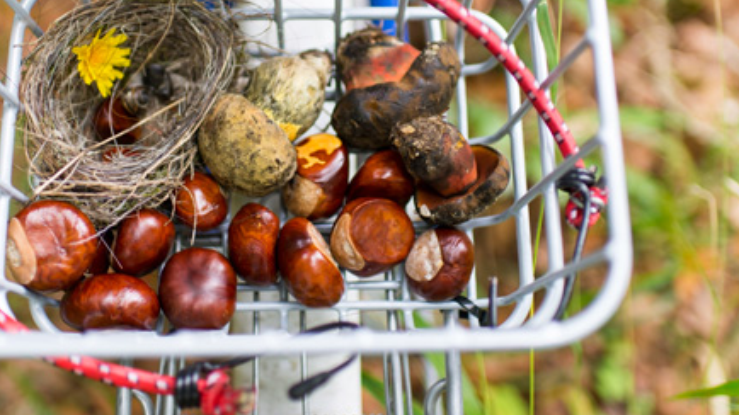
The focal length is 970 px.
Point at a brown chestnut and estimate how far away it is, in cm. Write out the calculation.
Pixel: (111, 303)
Opposite edges: (60, 305), (159, 303)
Span in the image = √((159 - 60)² + (305 - 303)²) = 99 px
Physical span ≈ 3.1 cm
Distance = focal length × physical span / span in the image = 970 × 3.1 / 99 = 30.4 cm
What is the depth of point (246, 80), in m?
0.353
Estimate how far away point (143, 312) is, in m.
0.307
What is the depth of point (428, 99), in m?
0.326
